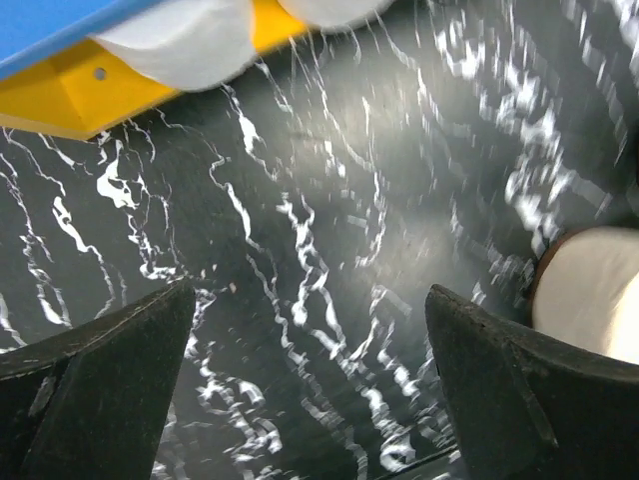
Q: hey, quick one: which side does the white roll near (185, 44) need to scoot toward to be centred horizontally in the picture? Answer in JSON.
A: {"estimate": "right"}
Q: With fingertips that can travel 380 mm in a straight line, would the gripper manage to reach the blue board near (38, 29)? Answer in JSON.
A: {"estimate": true}
